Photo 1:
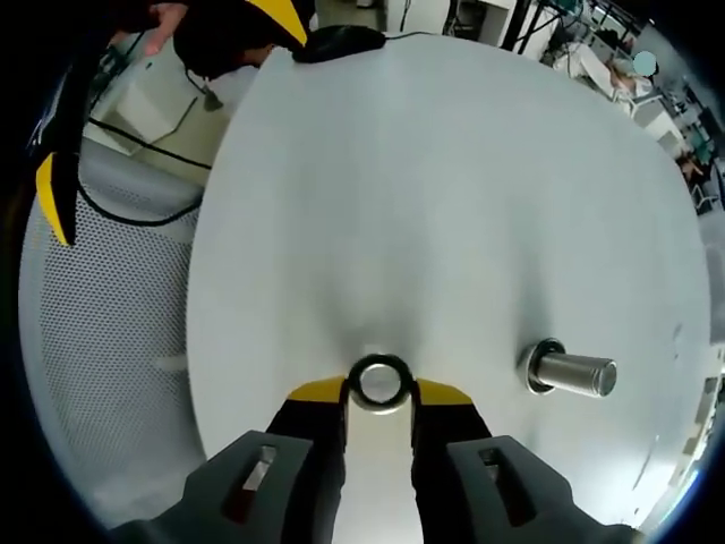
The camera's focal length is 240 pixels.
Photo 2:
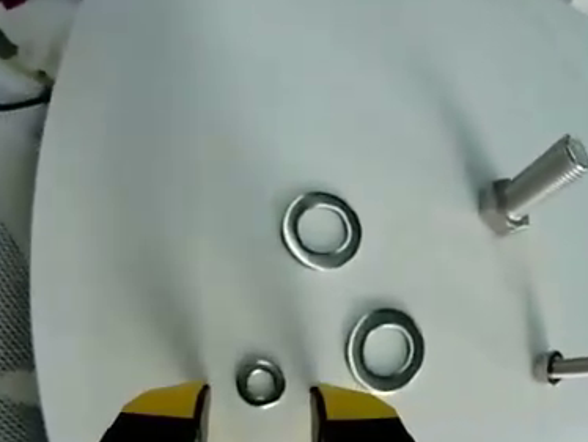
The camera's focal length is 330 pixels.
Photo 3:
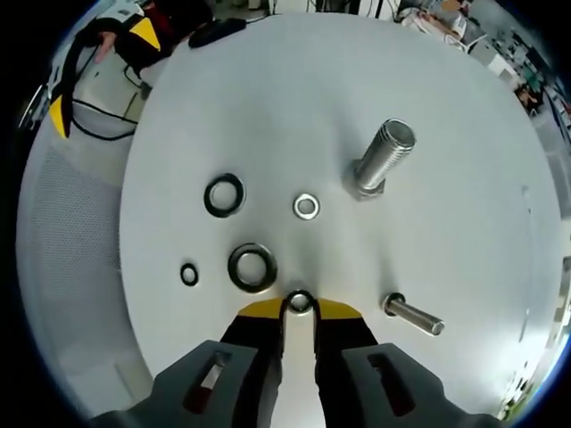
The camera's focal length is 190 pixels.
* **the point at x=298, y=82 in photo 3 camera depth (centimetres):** 16.1
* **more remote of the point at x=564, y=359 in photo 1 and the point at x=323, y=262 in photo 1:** point at x=323, y=262 in photo 1
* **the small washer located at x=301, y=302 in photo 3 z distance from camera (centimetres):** 12.1
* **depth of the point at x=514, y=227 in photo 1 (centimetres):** 14.2
